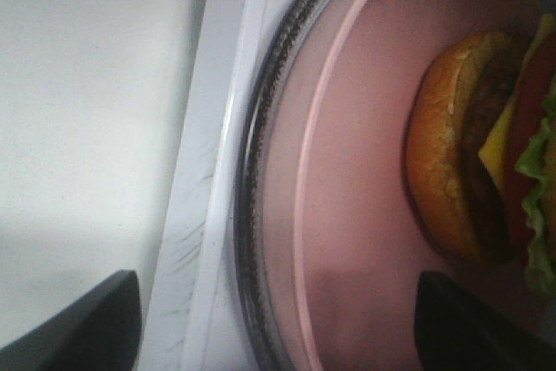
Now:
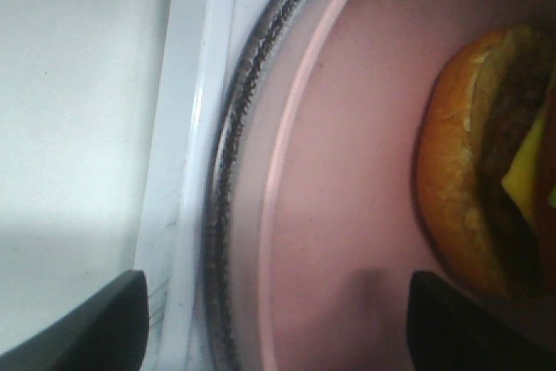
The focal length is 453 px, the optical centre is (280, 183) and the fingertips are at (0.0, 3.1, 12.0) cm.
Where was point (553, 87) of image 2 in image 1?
[522, 80]
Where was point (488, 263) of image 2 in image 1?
[463, 227]
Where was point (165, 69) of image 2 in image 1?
[197, 62]
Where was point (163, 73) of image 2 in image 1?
[195, 66]
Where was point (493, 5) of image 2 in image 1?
[475, 13]
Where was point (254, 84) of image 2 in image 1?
[282, 64]
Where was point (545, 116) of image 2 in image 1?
[514, 102]
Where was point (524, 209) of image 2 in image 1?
[495, 176]
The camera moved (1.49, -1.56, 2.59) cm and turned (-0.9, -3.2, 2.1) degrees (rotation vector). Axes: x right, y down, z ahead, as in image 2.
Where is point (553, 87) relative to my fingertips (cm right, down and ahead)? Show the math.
Match in image 1: (522, 80)
Lens distortion: small
Without the rotation = (522, 80) rotated by (0.9, 3.2, -2.1) degrees = (552, 59)
Disparity in y = 59 − 87 = -28 px
Pixels from centre = 59 − 183 = -124 px
Depth = (focal length × move down − pixels from centre × move ahead) / disparity = (453 × (-1.56) − (-124) × 2.59) / (-28) = (-706.68 − (-321.16)) / (-28) = -385.52 / (-28) = 13.8 cm
Right of the camera = (x − centre x) × depth / focal length = (553 − 280) × 13.8 / 453 = 8.3 cm
Down from the camera = (y − centre y) × depth / focal length = (87 − 183) × 13.8 / 453 = -2.9 cm
From the fingertips = (right, down, depth) − fingertips = (8.3, -2.9, 13.8) − (0.0, 3.1, 12.0) = (8.3, -6.0, 1.8) cm
Between the fingers? no
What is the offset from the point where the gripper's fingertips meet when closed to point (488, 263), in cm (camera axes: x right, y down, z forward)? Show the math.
Match in image 1: (463, 227)
Lens distortion: small
Without the rotation = (463, 227) rotated by (0.9, 3.2, -2.1) degrees = (494, 213)
Disparity in y = 213 − 263 = -50 px
Pixels from centre = 213 − 183 = 30 px
Depth = (focal length × move down − pixels from centre × move ahead) / disparity = (453 × (-1.56) − 30 × 2.59) / (-50) = (-706.68 − 77.7) / (-50) = -784.38 / (-50) = 15.7 cm
Right of the camera = (x − centre x) × depth / focal length = (488 − 280) × 15.7 / 453 = 7.2 cm
Down from the camera = (y − centre y) × depth / focal length = (263 − 183) × 15.7 / 453 = 2.8 cm
From the fingertips = (right, down, depth) − fingertips = (7.2, 2.8, 15.7) − (0.0, 3.1, 12.0) = (7.2, -0.3, 3.7) cm
Between the fingers? no
